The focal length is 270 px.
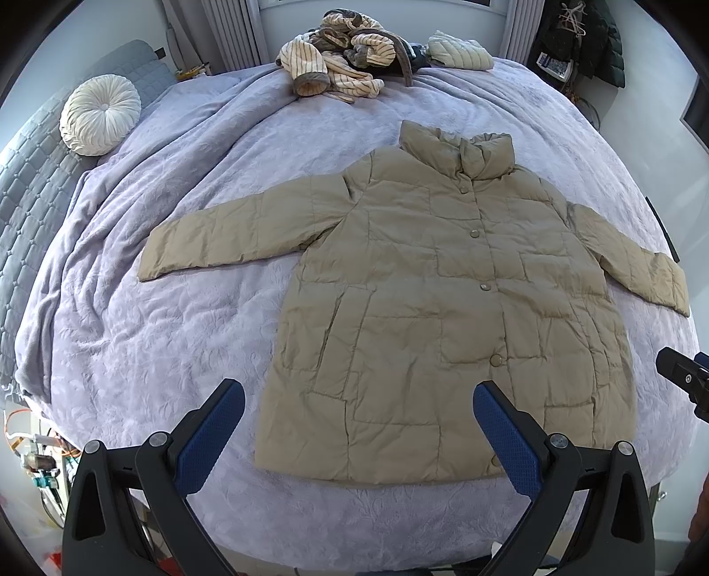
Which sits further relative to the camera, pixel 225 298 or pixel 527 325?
pixel 225 298

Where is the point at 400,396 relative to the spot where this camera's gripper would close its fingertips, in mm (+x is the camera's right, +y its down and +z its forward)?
(50, 70, 160)

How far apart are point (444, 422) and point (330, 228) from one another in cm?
31.3

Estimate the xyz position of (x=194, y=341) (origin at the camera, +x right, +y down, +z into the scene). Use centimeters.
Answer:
(-25.2, 6.2, 37.2)

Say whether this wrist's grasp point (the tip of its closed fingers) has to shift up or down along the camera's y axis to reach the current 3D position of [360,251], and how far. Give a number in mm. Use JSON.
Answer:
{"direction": "up", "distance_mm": 106}

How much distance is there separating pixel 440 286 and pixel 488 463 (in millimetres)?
233

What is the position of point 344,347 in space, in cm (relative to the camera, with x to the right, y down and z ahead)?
(-1.3, 5.4, 32.2)

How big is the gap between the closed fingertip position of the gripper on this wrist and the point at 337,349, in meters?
0.19

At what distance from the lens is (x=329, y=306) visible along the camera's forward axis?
34.9 cm

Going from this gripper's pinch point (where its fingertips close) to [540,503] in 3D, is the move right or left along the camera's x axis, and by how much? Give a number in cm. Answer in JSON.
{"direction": "right", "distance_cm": 4.7}

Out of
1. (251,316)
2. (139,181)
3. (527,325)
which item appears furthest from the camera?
(139,181)

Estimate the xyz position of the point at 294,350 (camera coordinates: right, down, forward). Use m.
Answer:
(-0.075, 0.059, 0.324)

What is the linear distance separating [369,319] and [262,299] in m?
0.17

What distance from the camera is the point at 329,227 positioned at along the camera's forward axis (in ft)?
1.34

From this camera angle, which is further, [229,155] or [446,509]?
[229,155]

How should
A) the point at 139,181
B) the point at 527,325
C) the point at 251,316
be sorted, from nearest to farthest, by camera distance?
the point at 527,325, the point at 251,316, the point at 139,181

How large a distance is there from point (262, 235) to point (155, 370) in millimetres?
292

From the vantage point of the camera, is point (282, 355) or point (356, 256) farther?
point (356, 256)

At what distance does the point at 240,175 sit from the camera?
0.53 m

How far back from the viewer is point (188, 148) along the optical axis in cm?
50.4

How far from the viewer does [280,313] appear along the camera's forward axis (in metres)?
0.38

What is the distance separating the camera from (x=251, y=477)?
0.923 feet

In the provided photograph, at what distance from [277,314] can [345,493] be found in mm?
257

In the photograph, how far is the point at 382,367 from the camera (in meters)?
0.31

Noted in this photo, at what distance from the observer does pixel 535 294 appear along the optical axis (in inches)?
13.17

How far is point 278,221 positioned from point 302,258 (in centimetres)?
8.8

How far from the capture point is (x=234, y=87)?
701 mm
